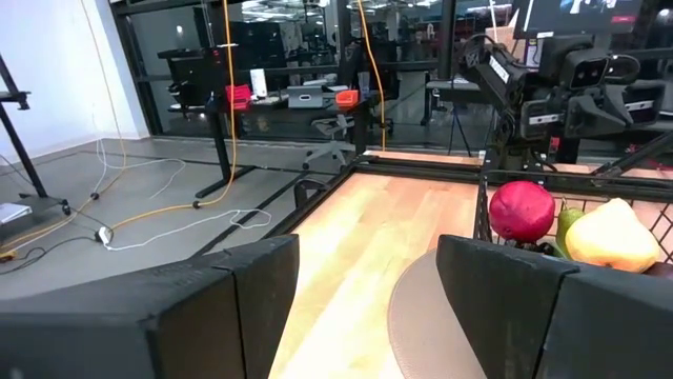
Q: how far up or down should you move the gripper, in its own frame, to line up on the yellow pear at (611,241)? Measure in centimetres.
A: Go 11.0 centimetres down.
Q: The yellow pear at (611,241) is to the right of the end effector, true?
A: Yep.
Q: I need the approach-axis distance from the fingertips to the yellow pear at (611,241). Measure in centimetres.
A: Around 21.5 centimetres to go.
